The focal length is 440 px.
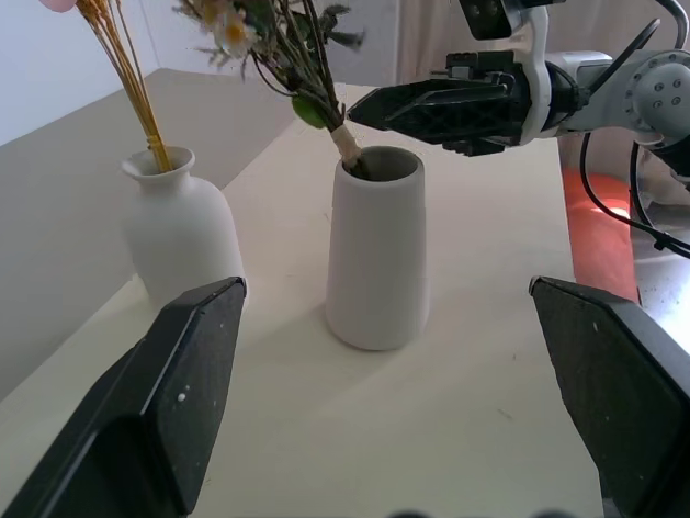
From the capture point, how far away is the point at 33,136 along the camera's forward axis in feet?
2.155

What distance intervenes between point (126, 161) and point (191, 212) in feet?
0.175

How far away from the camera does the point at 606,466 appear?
0.074 meters

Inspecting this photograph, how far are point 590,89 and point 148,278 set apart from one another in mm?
336

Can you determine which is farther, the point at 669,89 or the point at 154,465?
the point at 669,89

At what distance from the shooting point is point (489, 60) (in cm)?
27.7

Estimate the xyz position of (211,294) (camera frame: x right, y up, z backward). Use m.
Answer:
(-0.026, -0.007, -0.084)

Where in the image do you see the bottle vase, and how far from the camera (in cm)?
[180,233], 28.4 cm

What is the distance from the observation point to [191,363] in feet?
0.226

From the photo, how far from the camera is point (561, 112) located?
28.6 cm

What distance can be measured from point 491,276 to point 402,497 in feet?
0.692

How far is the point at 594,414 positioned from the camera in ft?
0.254

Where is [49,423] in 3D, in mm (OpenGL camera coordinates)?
(-199, -111, -287)

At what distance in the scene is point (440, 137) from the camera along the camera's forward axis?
0.279 metres

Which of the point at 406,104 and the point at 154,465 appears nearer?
the point at 154,465

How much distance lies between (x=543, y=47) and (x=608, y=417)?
25.7 cm

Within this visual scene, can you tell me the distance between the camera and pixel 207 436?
75mm

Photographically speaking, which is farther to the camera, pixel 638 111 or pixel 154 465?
pixel 638 111
